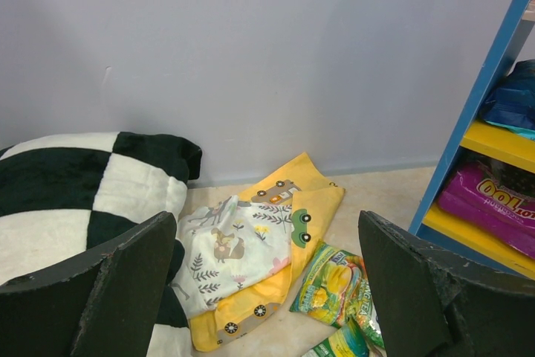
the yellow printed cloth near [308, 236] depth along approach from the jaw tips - 8.2 inches
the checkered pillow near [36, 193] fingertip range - 14.2 inches
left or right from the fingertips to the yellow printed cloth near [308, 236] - right
